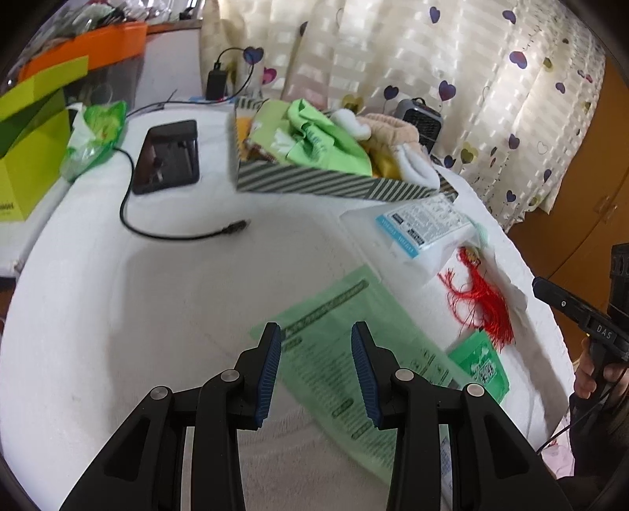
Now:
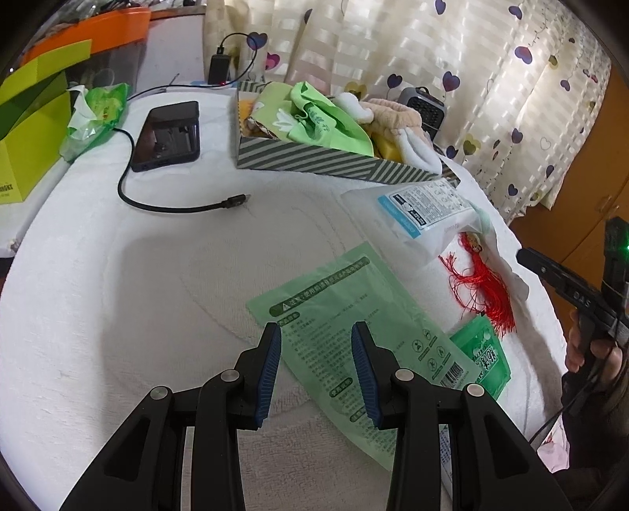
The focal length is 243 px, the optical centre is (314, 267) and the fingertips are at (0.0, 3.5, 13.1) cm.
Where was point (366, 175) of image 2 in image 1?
[365, 194]
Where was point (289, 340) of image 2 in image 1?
[293, 365]
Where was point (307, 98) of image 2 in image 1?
[304, 117]
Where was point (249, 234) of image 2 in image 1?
[251, 260]
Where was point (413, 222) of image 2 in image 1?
[411, 242]
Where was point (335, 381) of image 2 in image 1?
[337, 403]
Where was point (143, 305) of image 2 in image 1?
[149, 333]
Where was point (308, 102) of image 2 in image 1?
[306, 122]
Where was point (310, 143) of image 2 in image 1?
[308, 165]
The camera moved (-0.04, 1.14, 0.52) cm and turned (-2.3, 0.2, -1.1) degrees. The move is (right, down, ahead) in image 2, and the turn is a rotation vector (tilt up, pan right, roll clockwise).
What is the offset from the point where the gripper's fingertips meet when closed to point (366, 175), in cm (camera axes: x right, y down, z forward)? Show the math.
In image 1: (365, 194)
Lens distortion: small
Corrected for the turn = (365, 194) rotated by (2.3, -0.2, 1.1) degrees = (366, 184)
Shift in y = 184 - 175 = 9 px, too small to triangulate
Depth ~ 26.2 cm
Right of the camera ~ 6.1 cm
Down from the camera ~ -10.6 cm
From the fingertips = (right, down, depth) - fingertips = (6.1, -10.6, 26.2) - (0.0, 3.5, 13.1) = (6.1, -14.1, 13.1) cm
Between the fingers? no
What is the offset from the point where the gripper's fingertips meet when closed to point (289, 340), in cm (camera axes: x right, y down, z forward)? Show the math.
In image 1: (293, 365)
Lens distortion: too large to triangulate
Depth ~ 13.8 cm
Right of the camera ~ -1.4 cm
Down from the camera ~ 4.3 cm
From the fingertips = (right, down, depth) - fingertips = (-1.4, 4.3, 13.8) - (0.0, 3.5, 13.1) = (-1.4, 0.8, 0.7) cm
Between the fingers? maybe
